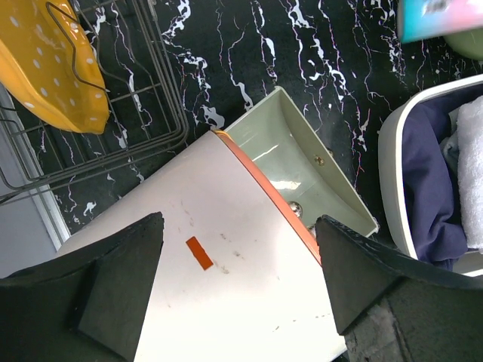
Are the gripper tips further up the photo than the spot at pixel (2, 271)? Yes
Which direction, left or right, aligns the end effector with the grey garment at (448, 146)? Right
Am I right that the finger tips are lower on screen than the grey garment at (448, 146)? Yes
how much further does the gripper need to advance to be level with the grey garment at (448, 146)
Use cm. About 23.4 cm
